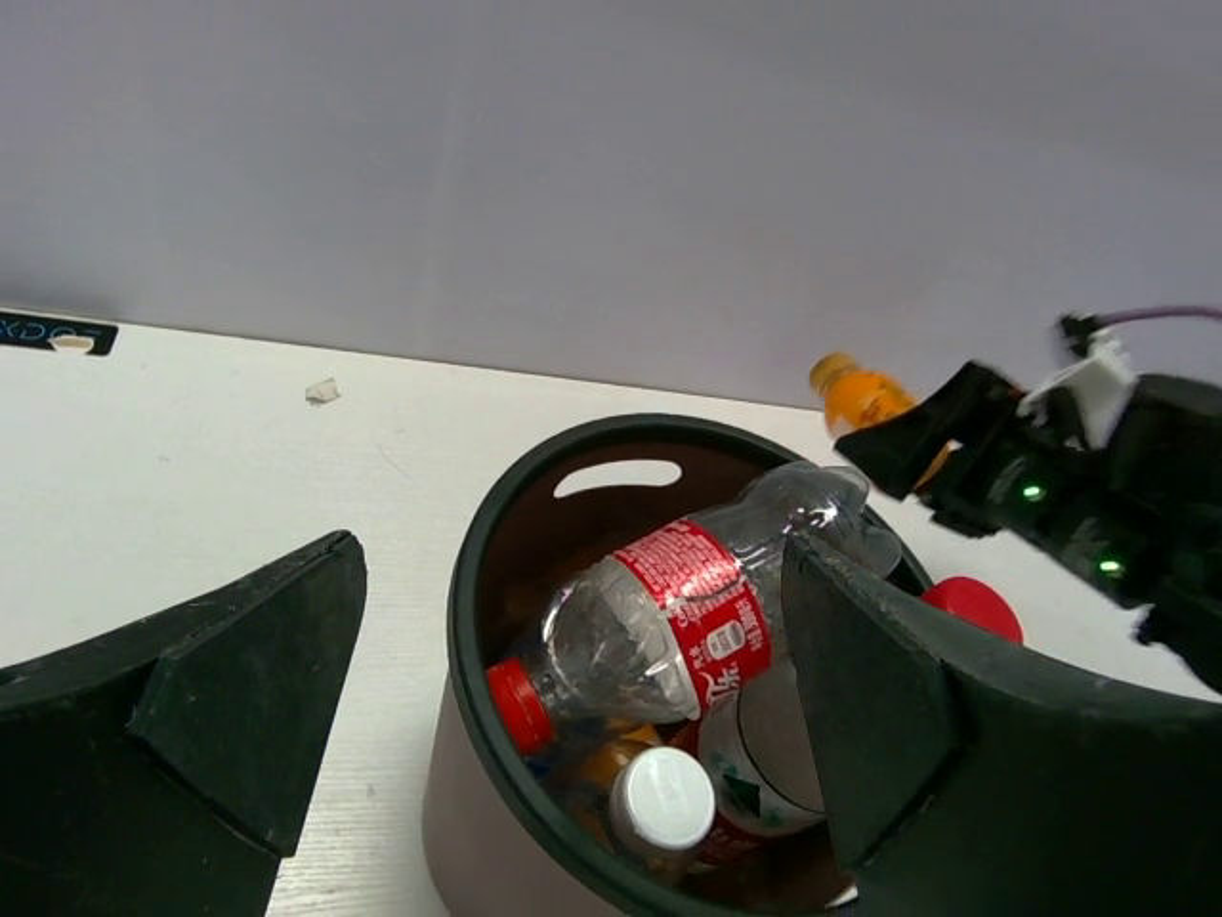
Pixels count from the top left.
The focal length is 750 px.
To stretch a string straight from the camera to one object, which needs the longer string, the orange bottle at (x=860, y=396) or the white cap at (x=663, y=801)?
the orange bottle
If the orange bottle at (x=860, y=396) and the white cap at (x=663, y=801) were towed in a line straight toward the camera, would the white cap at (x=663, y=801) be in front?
yes
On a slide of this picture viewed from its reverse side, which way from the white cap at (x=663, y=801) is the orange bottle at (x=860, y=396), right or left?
left
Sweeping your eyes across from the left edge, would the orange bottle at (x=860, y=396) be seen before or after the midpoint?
after
